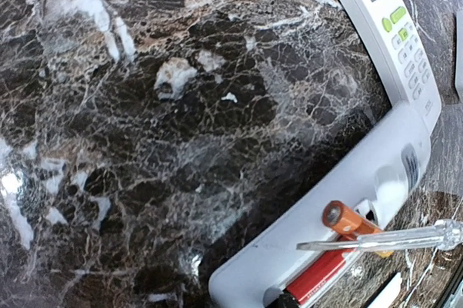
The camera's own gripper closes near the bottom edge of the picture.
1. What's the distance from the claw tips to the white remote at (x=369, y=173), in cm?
Roughly 7.5cm.
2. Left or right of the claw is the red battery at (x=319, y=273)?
Right!
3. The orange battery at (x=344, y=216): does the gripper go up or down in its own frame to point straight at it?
Go up.
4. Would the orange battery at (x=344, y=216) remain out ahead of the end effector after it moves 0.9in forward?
no
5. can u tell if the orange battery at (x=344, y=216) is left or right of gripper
Right, I think.
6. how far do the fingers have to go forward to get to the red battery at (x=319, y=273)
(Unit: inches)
Close to 0.2in.
